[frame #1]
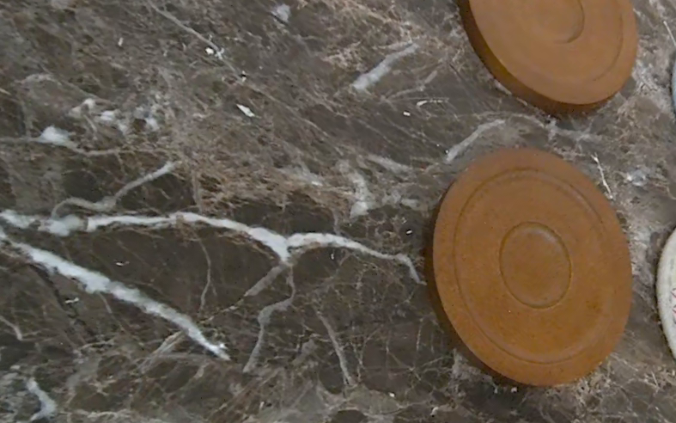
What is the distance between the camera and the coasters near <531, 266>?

The depth is 26.4 cm.

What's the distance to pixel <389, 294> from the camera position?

Around 25.5 cm.

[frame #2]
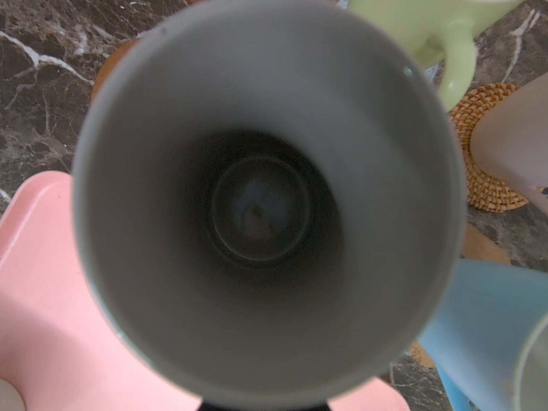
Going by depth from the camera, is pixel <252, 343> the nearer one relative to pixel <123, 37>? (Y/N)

Y

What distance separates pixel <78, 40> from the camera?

19.3 cm from the camera.

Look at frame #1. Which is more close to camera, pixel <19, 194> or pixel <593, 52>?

Pixel <19, 194> sits closer.

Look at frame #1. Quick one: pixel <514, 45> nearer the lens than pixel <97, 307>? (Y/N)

N

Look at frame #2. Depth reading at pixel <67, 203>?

I'd estimate 19.2 cm.

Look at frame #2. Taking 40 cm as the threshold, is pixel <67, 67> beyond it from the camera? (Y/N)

N

